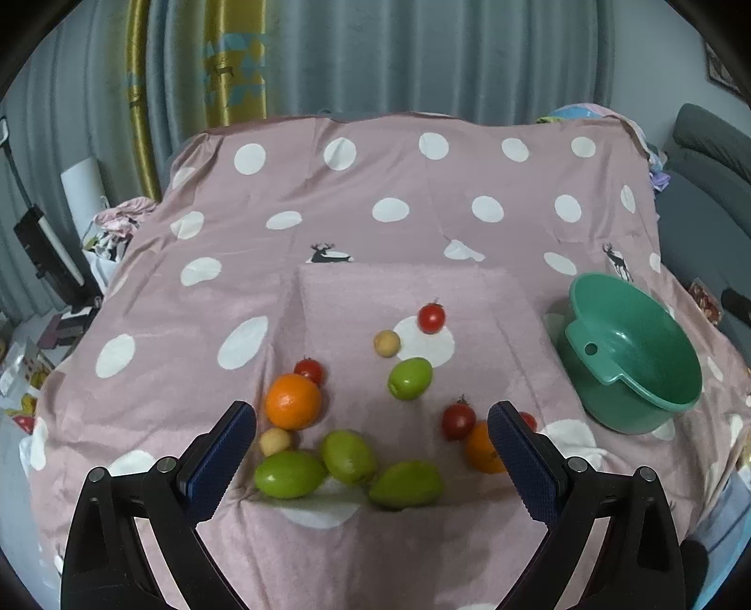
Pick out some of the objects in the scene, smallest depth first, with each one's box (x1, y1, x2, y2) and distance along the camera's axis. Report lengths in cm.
green mango: [254, 450, 327, 499], 16.6 cm
green mango: [369, 461, 444, 509], 16.8 cm
green mango: [321, 430, 377, 486], 18.3 cm
orange fruit: [464, 421, 506, 474], 18.4 cm
small tan round fruit: [259, 427, 292, 457], 19.7 cm
orange fruit: [265, 374, 322, 430], 20.7 cm
red cherry tomato: [441, 397, 476, 441], 21.3 cm
green mango: [388, 357, 433, 401], 23.8 cm
red cherry tomato: [293, 358, 325, 387], 25.1 cm
small tan round fruit: [374, 330, 401, 358], 27.7 cm
red cherry tomato: [417, 303, 446, 335], 30.5 cm

